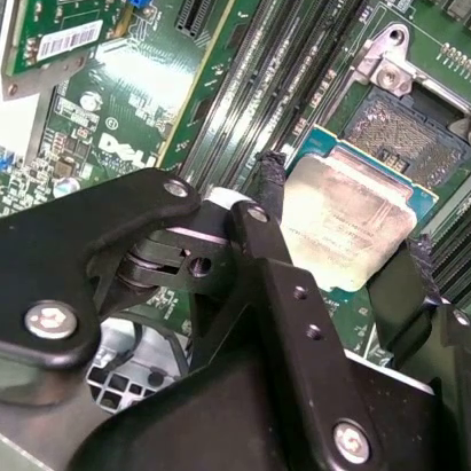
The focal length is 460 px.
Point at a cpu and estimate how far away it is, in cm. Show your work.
Pixel: (353, 219)
Edges: (285, 184), (394, 250)
Span in the image = √((394 − 285)² + (250 − 184)²) = 127 px
True span ≈ 4.2 cm
Distance = focal length × true span / span in the image = 460 × 4.2 / 127 = 15.2 cm
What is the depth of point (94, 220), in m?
0.082
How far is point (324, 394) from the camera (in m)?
0.067
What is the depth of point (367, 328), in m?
0.255
